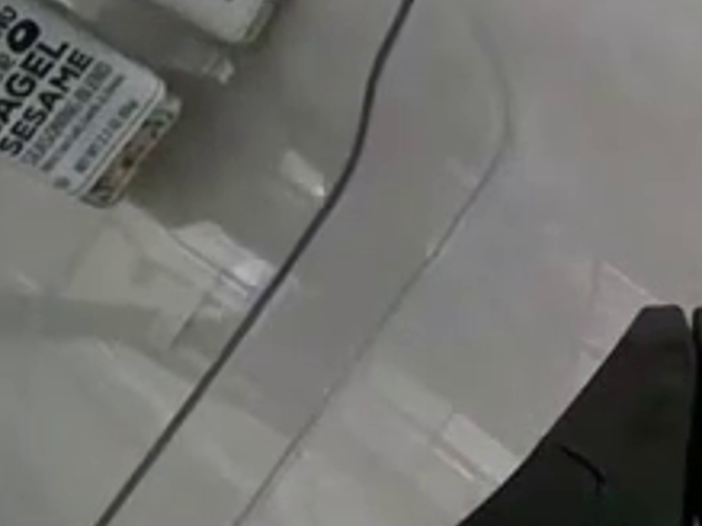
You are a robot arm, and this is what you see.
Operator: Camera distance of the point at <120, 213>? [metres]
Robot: 0.359
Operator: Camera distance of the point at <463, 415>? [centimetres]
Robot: 30.3
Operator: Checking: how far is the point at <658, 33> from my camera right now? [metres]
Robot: 0.295
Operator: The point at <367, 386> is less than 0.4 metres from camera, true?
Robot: yes
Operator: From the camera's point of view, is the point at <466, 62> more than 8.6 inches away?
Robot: yes
